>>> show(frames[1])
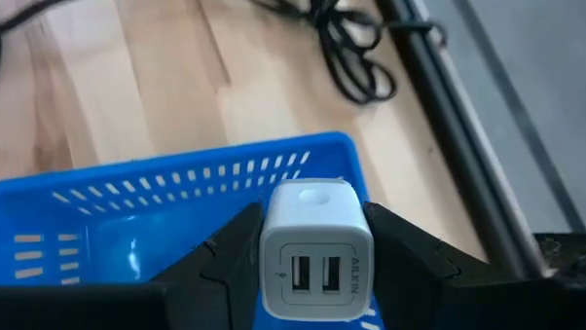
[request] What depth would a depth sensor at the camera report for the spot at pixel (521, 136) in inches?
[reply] Approx. 46.3 inches
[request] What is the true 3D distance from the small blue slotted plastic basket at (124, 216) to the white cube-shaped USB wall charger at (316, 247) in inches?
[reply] Approx. 5.6 inches
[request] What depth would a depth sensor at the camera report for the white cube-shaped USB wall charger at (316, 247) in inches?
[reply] Approx. 3.1 inches
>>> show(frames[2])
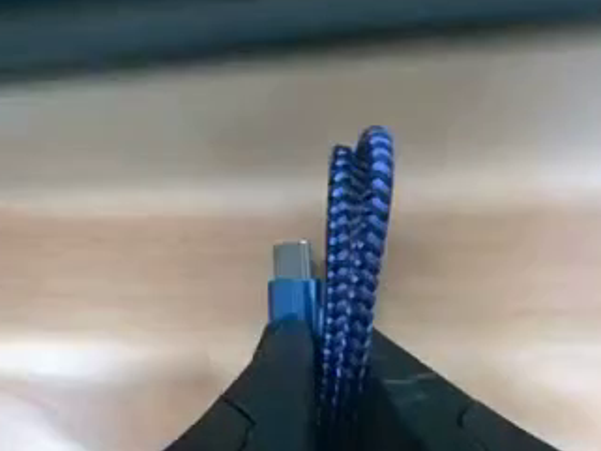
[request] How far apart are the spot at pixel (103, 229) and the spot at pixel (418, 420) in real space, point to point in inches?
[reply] Approx. 2.9 inches
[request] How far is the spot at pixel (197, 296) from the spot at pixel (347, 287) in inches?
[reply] Approx. 1.3 inches
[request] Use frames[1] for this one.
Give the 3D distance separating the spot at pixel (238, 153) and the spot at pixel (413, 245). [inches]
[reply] Approx. 3.8 inches
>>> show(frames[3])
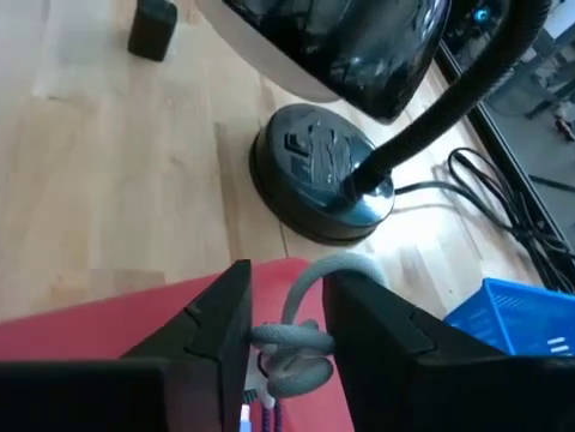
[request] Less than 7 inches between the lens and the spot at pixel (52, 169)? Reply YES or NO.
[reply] NO
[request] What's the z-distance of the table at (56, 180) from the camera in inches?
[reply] Approx. 8.9 inches
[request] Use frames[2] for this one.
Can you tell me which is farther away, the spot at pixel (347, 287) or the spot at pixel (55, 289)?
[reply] The spot at pixel (55, 289)
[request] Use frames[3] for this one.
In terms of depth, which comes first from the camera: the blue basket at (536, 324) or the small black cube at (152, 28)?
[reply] The small black cube
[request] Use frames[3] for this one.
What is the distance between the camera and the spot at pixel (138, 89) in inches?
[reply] Approx. 11.6 inches
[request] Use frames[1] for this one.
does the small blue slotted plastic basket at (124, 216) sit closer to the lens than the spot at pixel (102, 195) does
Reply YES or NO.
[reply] NO
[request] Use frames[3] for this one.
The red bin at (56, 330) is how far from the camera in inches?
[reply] Approx. 6.4 inches
